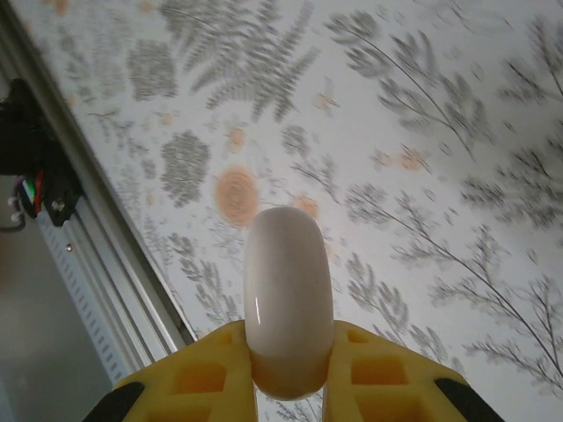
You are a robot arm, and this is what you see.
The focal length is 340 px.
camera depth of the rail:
13.8 inches
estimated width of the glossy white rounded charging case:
0.8 inches
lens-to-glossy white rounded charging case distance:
2.9 inches
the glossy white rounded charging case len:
1.8 inches
